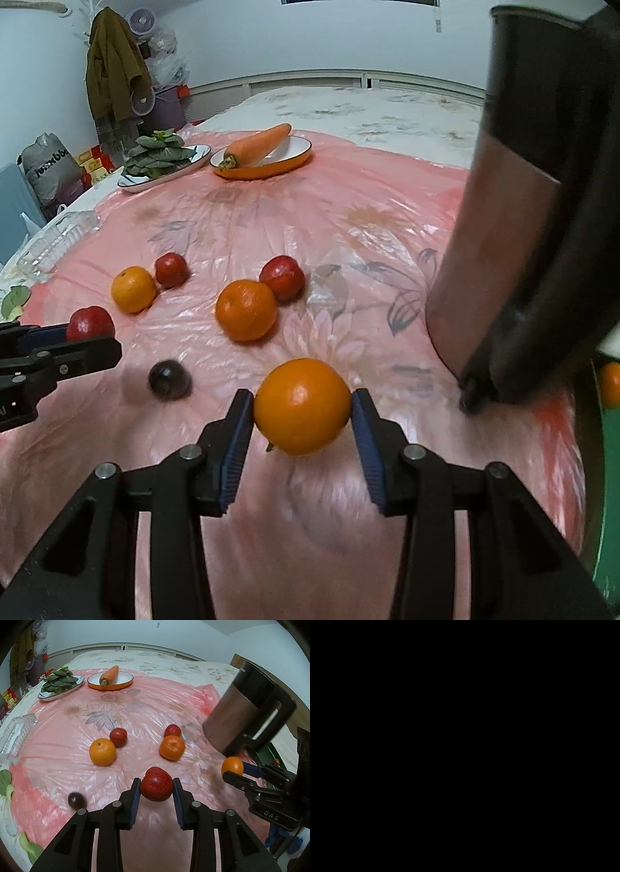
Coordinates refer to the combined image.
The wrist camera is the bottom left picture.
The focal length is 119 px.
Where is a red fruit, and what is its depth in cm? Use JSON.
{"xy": [156, 786], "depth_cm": 9.9}
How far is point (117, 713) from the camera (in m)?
0.252
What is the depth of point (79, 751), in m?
0.175
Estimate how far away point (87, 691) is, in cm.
29.1
